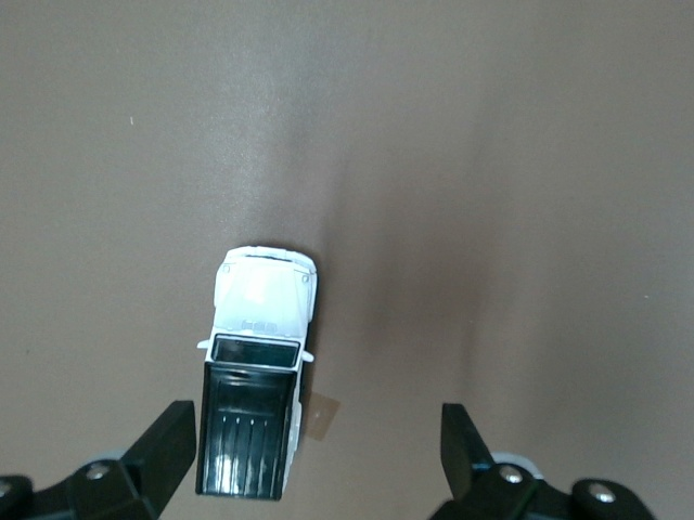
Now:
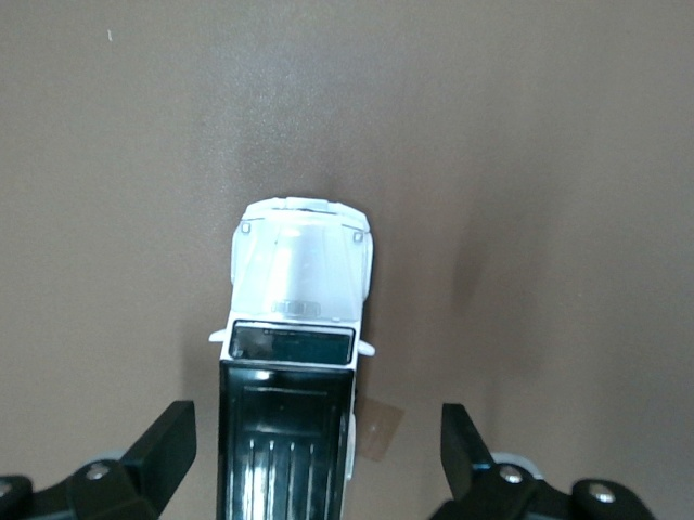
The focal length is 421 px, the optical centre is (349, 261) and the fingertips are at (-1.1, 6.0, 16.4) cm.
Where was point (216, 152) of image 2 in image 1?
[206, 207]
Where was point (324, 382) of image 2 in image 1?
[276, 379]
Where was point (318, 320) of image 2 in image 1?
[274, 335]
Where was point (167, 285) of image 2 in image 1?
[164, 303]
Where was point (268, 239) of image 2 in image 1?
[242, 278]
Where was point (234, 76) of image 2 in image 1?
[222, 154]
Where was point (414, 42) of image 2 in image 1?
[356, 137]
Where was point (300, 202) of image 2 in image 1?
[266, 250]
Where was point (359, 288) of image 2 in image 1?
[305, 314]
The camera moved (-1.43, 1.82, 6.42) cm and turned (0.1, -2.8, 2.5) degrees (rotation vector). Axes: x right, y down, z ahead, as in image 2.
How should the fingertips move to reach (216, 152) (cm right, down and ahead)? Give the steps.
In image 1: (206, 207)
Lens distortion: small
Corrected for the turn = (206, 207) rotated by (-0.1, 2.8, -2.5) degrees = (226, 214)
Parallax in y = 214 − 152 = 62 px
Pixels from centre = 214 − 261 = -47 px
Depth = (focal length × move down − pixels from centre × move ahead) / parallax = (421 × 1.82 − (-47) × 6.42) / 62 = (766.22 − (-301.74)) / 62 = 1067.96 / 62 = 17.2 cm
Right of the camera = (x − centre x) × depth / focal length = (216 − 349) × 17.2 / 421 = -5.4 cm
Down from the camera = (y − centre y) × depth / focal length = (152 − 261) × 17.2 / 421 = -4.5 cm
From the fingertips = (right, down, depth) − fingertips = (-5.4, -4.5, 17.2) − (-1.1, 6.0, 16.4) = (-4.3, -10.5, 0.8) cm
Between the fingers? no
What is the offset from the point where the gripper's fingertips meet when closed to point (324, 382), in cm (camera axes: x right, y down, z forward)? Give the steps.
In image 1: (276, 379)
Lens distortion: small
Corrected for the turn = (276, 379) rotated by (-0.1, 2.8, -2.5) degrees = (302, 382)
Parallax in x = 302 − 324 = -22 px
Pixels from centre = 302 − 349 = -47 px
Depth = (focal length × move right − pixels from centre × move ahead) / parallax = (421 × (-1.43) − (-47) × 6.42) / (-22) = (-602.03 − (-301.74)) / (-22) = -300.29 / (-22) = 13.6 cm
Right of the camera = (x − centre x) × depth / focal length = (324 − 349) × 13.6 / 421 = -0.8 cm
Down from the camera = (y − centre y) × depth / focal length = (382 − 261) × 13.6 / 421 = 3.9 cm
From the fingertips = (right, down, depth) − fingertips = (-0.8, 3.9, 13.6) − (-1.1, 6.0, 16.4) = (0.3, -2.1, -2.8) cm
Between the fingers? no
